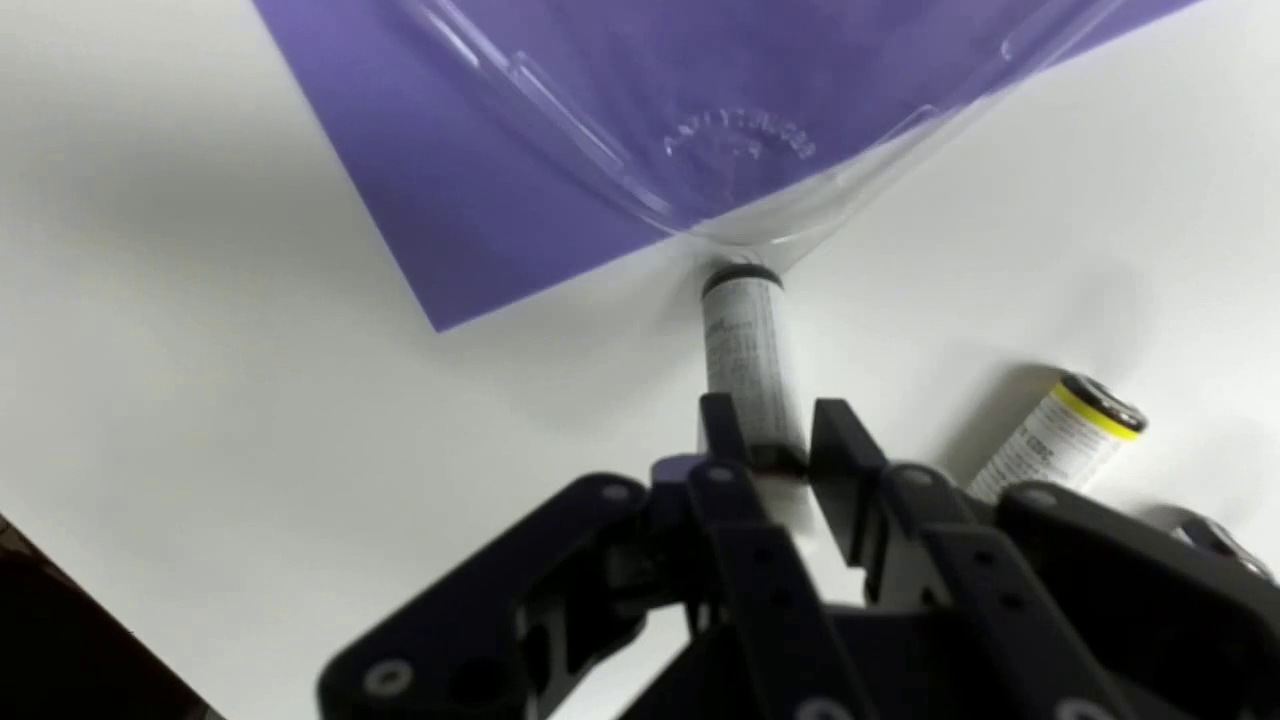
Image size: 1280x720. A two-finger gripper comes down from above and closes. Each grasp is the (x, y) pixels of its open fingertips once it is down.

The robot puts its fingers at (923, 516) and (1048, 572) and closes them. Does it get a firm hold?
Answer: No

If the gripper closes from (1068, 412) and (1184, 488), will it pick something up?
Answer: No

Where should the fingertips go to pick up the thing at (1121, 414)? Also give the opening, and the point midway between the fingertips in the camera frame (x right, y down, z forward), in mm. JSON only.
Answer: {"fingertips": [[995, 408], [1126, 466]], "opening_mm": 41, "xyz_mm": [121, 21, 214]}

